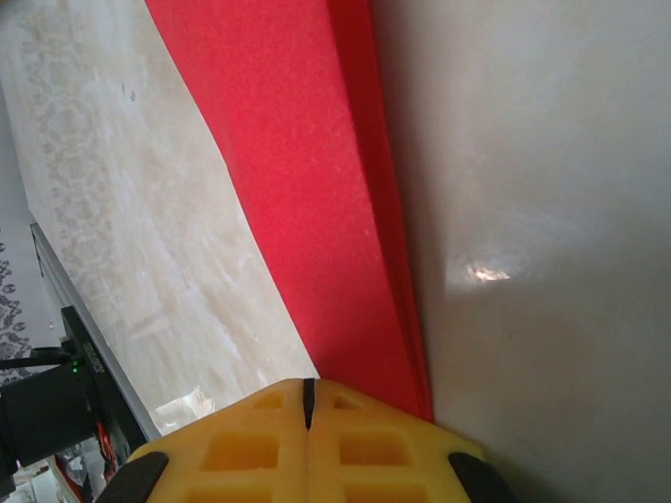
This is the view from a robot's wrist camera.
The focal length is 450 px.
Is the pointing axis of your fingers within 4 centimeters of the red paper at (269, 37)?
no

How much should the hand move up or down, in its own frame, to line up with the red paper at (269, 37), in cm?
up 7.0 centimeters

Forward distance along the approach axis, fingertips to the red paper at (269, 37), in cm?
1.0 centimeters

